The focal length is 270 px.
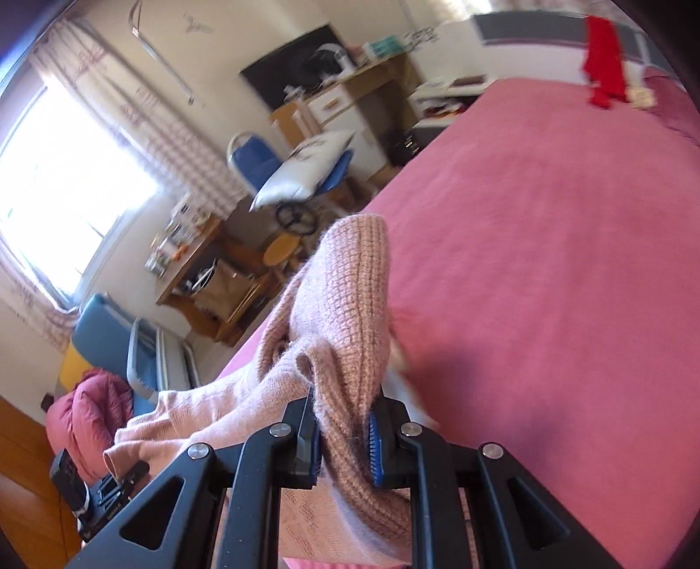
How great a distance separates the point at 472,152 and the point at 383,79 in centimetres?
135.2

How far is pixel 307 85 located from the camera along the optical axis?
126.2 cm

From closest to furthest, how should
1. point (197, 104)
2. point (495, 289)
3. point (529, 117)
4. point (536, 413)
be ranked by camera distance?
point (536, 413)
point (495, 289)
point (529, 117)
point (197, 104)

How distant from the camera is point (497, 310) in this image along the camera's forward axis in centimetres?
35.6

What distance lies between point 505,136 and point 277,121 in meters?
1.26

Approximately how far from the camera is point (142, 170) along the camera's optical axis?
1061 mm

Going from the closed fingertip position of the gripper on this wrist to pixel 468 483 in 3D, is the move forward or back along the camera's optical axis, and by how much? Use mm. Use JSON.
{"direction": "back", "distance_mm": 65}

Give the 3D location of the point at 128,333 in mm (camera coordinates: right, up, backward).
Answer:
(-1345, -149, -1314)

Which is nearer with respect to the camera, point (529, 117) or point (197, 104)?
point (529, 117)

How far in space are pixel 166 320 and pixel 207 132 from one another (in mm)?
1287

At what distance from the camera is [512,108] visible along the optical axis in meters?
0.62

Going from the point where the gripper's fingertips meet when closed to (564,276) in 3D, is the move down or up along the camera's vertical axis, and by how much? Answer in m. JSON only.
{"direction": "up", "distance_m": 0.087}

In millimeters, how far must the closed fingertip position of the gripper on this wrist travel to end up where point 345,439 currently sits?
43

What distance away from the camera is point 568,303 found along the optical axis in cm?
29.3

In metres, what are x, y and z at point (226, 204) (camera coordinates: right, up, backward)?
(-0.638, 0.578, -1.326)

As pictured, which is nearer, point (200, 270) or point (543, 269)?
point (543, 269)

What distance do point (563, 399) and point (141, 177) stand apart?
201.5 centimetres

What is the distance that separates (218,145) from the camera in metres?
1.34

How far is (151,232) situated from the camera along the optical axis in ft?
4.44

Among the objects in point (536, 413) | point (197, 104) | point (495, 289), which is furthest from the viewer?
point (197, 104)

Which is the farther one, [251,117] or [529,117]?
[251,117]

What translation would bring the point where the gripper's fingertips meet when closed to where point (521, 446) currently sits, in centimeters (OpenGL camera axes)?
(21.3, -12.8, -11.6)

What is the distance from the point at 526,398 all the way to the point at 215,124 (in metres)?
1.91

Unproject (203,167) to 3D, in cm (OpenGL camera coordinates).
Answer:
(-75.8, 76.9, -119.3)

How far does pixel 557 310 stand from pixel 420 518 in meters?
0.38

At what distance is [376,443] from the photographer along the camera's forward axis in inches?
3.06

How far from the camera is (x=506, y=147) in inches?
20.79
